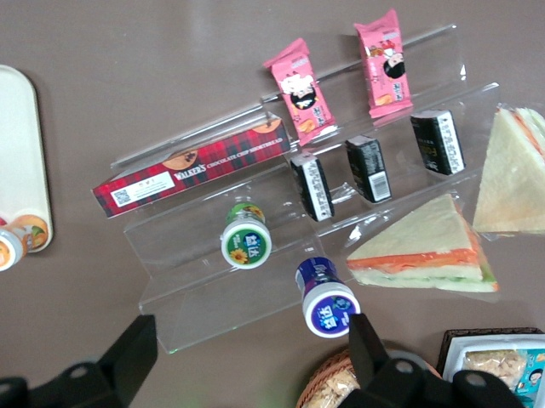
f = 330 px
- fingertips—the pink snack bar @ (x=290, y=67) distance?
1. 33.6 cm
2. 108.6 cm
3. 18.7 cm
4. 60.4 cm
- 1
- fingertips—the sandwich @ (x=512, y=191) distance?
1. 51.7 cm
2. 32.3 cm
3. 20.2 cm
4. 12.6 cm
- 2
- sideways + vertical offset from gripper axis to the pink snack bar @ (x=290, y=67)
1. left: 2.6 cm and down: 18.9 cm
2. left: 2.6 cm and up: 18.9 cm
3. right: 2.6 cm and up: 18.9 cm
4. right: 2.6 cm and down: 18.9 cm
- 3
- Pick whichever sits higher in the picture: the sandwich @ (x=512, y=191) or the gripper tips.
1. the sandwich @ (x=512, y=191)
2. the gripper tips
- 1
